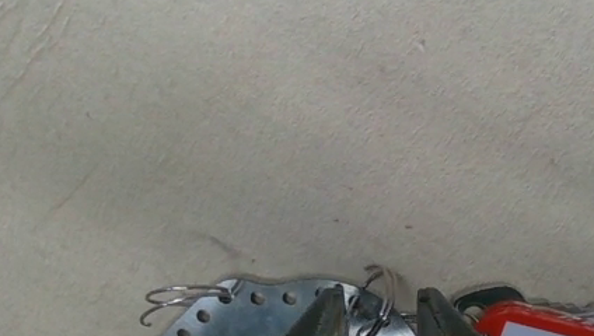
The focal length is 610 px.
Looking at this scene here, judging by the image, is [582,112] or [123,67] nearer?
[582,112]

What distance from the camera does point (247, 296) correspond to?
17.7 cm

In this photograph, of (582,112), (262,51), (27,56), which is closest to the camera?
(582,112)

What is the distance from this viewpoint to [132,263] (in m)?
0.19

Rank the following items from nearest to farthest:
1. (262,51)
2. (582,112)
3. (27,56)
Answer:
(582,112)
(262,51)
(27,56)

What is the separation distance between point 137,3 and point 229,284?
0.265 feet

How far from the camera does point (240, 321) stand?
17.9cm

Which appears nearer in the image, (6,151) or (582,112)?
(582,112)

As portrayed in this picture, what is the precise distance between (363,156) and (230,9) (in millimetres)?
51

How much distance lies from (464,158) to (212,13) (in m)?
0.08

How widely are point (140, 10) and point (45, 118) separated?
0.04 meters

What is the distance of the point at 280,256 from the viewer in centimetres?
17.3

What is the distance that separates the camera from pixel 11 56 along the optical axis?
0.18m

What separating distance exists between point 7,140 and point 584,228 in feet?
0.54

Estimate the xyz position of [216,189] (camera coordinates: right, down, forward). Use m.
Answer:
(-0.022, 0.006, 0.175)

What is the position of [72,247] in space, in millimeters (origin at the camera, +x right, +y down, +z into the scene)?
(-66, 24, 193)

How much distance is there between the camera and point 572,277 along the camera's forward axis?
150 mm

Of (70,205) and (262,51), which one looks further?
(70,205)

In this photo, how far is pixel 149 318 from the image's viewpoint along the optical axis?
190mm

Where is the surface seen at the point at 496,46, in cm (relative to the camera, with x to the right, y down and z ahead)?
(4.9, -3.0, 14.4)

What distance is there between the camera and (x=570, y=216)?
0.482ft

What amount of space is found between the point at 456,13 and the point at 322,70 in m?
0.04

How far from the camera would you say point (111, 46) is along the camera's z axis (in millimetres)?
174
